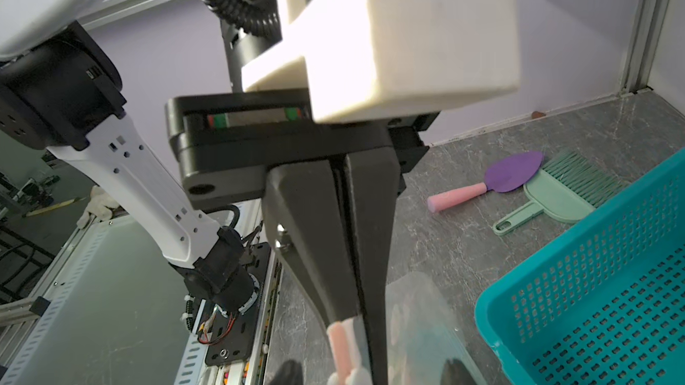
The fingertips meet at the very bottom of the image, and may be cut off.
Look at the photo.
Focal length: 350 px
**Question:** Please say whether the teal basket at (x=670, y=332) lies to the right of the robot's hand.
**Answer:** Yes.

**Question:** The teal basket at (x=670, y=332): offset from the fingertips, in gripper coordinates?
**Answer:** Right by 32.7cm / down by 21.2cm / forward by 20.9cm.

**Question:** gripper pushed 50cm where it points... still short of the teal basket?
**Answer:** No.

